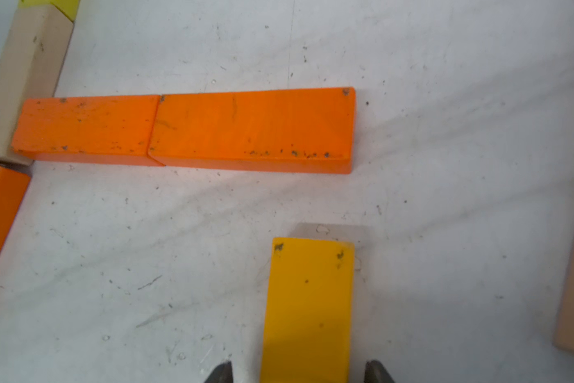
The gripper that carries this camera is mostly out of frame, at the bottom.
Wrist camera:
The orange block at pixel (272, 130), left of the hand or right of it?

Left

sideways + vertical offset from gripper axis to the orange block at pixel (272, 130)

0.011 m left / 0.069 m up

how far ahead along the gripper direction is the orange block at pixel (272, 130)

0.048 m

